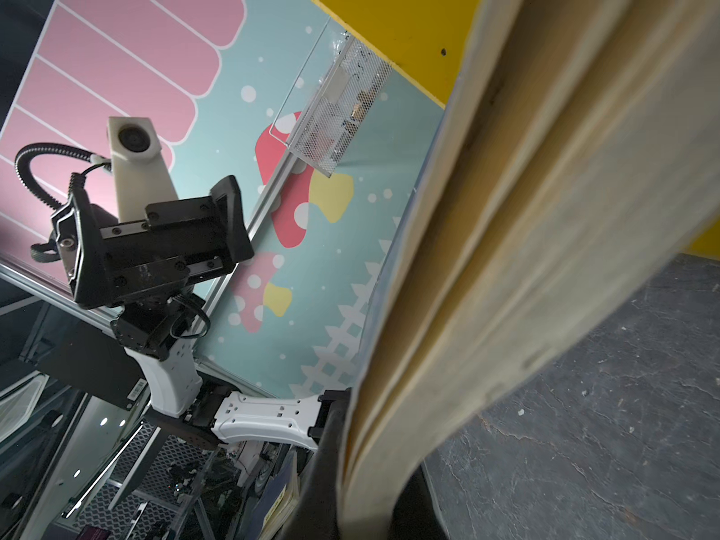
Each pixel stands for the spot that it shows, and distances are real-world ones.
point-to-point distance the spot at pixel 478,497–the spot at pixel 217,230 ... 37.8 cm
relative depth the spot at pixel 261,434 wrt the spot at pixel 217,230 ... 19.2 cm
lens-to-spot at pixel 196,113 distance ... 63.3 cm
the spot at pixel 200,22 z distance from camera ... 59.4 cm
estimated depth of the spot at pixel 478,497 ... 33.5 cm
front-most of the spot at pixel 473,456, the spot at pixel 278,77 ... the spot at pixel 473,456
